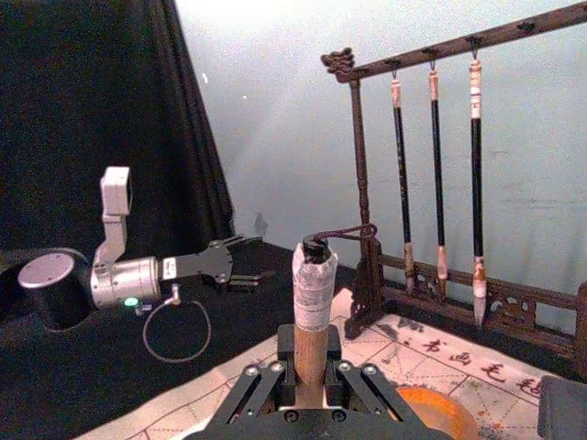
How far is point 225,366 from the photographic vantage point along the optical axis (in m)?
0.484

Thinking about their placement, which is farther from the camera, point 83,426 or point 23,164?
point 23,164

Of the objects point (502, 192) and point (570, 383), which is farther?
point (502, 192)

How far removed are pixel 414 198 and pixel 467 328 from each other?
202 mm

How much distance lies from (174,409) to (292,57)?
0.612 meters

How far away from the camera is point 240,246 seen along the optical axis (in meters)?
0.547

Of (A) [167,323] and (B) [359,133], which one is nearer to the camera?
(B) [359,133]

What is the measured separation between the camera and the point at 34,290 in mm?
402

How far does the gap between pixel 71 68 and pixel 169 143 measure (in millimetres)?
283

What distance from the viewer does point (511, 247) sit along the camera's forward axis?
1.522 ft

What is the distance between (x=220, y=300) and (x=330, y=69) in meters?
0.449

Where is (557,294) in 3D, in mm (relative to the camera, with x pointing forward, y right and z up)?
(328, 244, -68)

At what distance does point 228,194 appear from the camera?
1.068 meters

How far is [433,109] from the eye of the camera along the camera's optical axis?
0.358 meters

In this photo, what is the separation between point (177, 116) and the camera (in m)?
1.004

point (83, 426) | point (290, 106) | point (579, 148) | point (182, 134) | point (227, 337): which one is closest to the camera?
point (579, 148)

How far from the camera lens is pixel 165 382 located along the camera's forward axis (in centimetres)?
46.8

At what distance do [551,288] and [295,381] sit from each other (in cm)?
43.6

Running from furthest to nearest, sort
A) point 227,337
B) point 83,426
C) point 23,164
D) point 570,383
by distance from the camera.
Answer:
point 23,164 > point 227,337 > point 83,426 > point 570,383

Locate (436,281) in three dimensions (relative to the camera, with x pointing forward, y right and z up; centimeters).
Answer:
(42.3, 17.0, -7.2)

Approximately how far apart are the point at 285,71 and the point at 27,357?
677 millimetres

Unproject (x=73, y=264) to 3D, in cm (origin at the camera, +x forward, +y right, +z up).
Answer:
(43.7, -26.5, -5.4)

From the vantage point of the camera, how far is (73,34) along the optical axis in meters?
0.861
